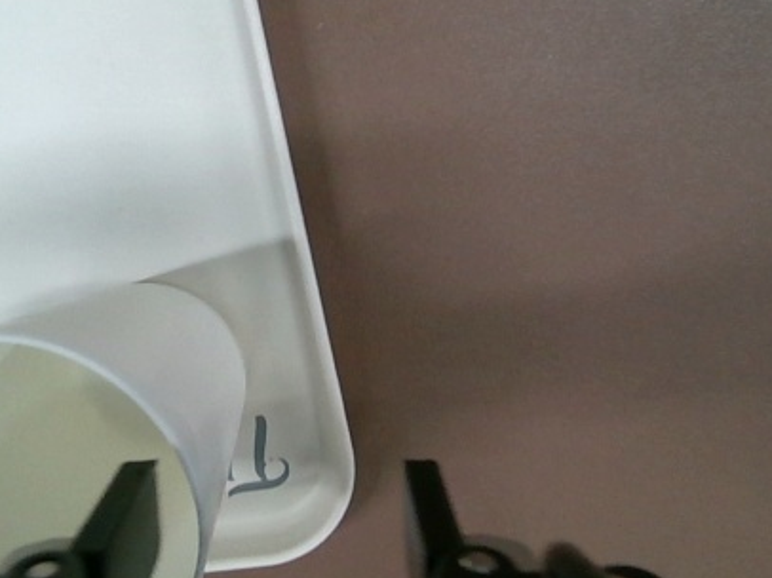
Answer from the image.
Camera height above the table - 0.211m
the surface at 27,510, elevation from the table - 0.050m
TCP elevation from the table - 0.062m
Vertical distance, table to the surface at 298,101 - 0.000m
